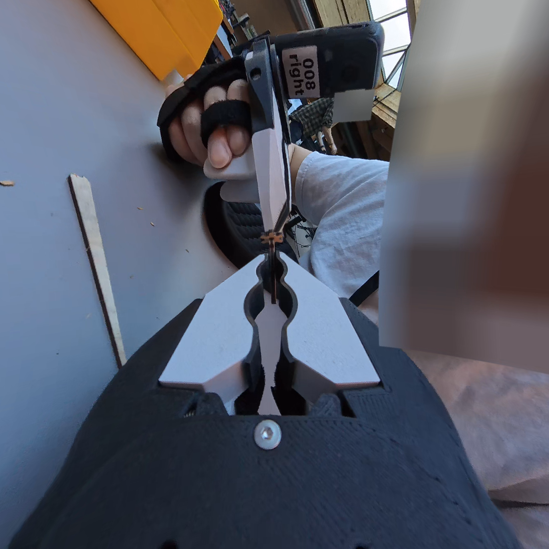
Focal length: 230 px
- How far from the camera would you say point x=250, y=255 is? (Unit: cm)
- Roughly 22.7 cm.
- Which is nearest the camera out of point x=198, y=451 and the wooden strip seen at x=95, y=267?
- Point x=198, y=451, by the look of it.
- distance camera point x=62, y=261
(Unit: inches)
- The depth is 3.9 in.
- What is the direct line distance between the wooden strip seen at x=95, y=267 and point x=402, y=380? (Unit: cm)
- roughly 13.3 cm
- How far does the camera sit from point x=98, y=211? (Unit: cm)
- About 12.7 cm from the camera.
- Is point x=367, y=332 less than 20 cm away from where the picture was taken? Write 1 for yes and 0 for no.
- 1
